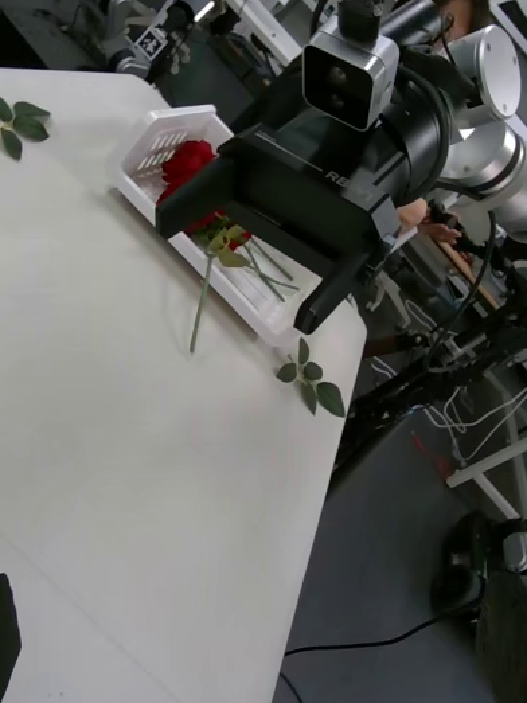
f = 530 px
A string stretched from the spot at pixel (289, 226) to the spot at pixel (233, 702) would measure 38.3 centimeters.
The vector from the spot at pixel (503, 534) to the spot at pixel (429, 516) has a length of 33.2 centimeters.
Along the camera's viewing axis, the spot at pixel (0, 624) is 10.1 centimeters out.
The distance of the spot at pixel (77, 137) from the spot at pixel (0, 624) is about 78.4 centimeters.
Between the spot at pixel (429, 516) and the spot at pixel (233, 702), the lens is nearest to the spot at pixel (233, 702).
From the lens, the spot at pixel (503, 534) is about 250.2 centimeters away.
